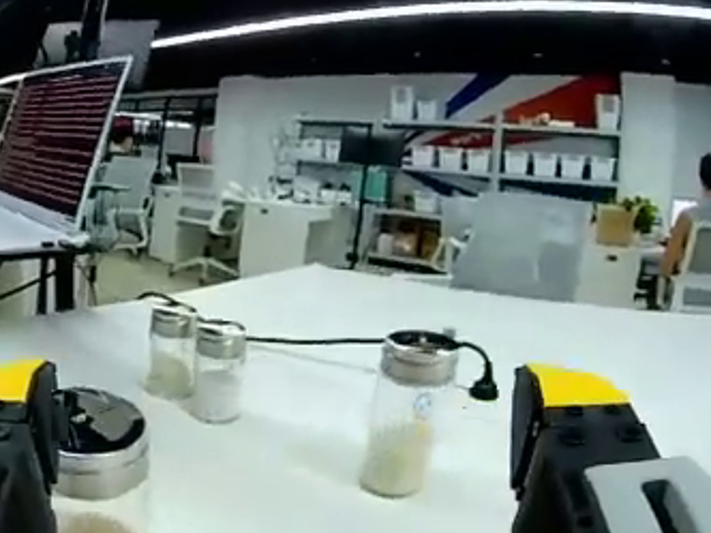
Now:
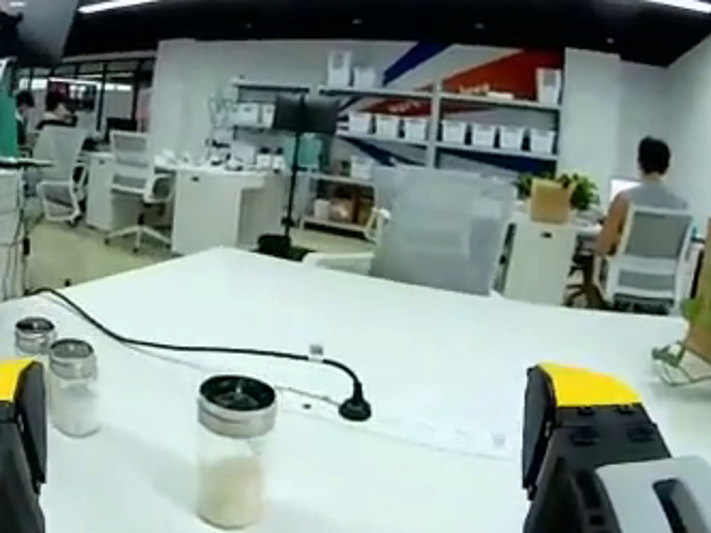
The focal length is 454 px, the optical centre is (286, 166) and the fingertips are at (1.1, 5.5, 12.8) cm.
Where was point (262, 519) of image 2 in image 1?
[424, 487]
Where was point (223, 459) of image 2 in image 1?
[393, 423]
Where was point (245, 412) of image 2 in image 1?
[433, 355]
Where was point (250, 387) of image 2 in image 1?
[432, 337]
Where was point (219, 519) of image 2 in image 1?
[388, 486]
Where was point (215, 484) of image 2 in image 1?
[389, 449]
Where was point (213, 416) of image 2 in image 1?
[402, 362]
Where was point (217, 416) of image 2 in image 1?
[407, 361]
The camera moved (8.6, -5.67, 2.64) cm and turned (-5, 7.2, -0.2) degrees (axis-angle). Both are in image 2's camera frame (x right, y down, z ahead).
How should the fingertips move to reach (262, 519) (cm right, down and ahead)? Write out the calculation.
Match in image 1: (424, 487)
Lens distortion: too large to triangulate
Depth ≈ 27.4 cm
Right of the camera ≈ -1.9 cm
Down from the camera ≈ 27.5 cm
Offset = (right, down, depth) − fingertips = (-1.9, 27.5, 27.4) − (1.1, 5.5, 12.8) = (-3.0, 22.0, 14.6) cm
Between the fingers? no
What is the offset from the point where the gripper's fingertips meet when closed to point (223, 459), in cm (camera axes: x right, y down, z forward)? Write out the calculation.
Match in image 1: (393, 423)
Lens distortion: too large to triangulate
Depth ≈ 25.8 cm
Right of the camera ≈ -4.2 cm
Down from the camera ≈ 19.8 cm
Offset = (right, down, depth) − fingertips = (-4.2, 19.8, 25.8) − (1.1, 5.5, 12.8) = (-5.3, 14.3, 13.0) cm
Between the fingers? no
